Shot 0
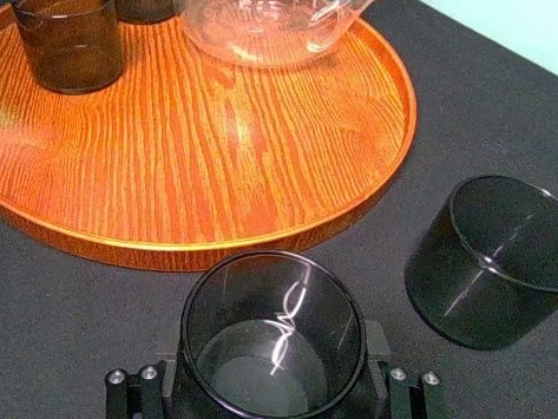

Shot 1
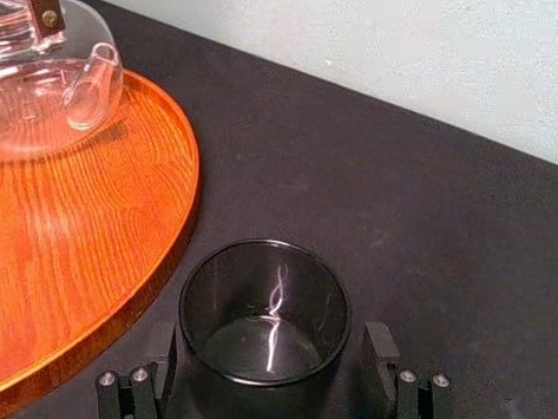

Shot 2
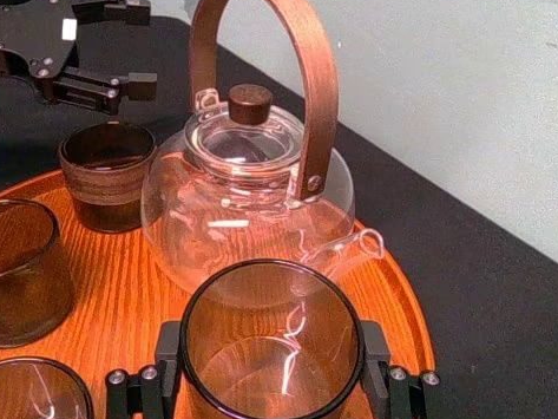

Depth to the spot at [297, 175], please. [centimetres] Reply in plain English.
It's roughly 25 cm from the lens.
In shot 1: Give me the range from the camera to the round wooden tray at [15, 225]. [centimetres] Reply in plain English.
Roughly 27 cm from the viewpoint.
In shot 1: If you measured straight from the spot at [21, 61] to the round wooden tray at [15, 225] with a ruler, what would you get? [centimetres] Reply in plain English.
Estimated: 10 cm.
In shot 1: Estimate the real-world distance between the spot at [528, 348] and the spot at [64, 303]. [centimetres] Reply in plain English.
About 24 cm apart.
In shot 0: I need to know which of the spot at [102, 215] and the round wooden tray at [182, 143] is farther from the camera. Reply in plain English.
The farther one is the round wooden tray at [182, 143].
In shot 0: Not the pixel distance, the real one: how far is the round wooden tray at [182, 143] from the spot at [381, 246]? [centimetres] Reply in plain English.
It comes to 14 cm.
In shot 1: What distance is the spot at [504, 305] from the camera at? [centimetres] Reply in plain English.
Approximately 25 cm.
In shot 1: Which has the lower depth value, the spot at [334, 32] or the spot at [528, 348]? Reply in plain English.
The spot at [528, 348], it seems.
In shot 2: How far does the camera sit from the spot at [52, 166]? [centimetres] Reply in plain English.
Maybe 41 cm.
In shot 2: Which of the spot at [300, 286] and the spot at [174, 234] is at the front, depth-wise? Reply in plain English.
the spot at [300, 286]
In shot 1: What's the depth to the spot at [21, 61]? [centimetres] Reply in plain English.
The spot at [21, 61] sits about 27 cm away.
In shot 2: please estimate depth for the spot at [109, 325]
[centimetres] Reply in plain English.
It's roughly 28 cm from the lens.
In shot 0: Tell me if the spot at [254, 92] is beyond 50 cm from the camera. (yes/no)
no
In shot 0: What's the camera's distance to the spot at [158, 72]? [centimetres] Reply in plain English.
It's roughly 35 cm from the lens.
